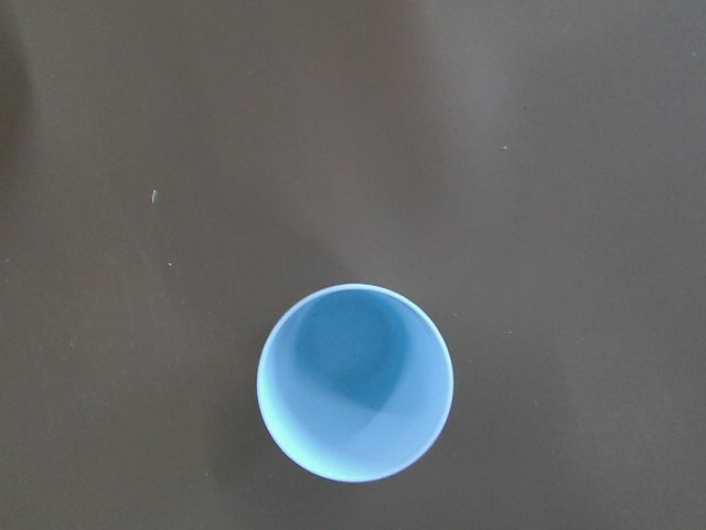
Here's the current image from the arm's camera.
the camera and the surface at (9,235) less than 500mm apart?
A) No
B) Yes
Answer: B
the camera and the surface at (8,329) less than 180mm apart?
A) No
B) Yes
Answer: A
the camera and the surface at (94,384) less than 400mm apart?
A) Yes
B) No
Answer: A
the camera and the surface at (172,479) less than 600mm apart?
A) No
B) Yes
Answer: B
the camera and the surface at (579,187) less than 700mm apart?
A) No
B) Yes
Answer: B
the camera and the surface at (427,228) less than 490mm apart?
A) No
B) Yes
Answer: B
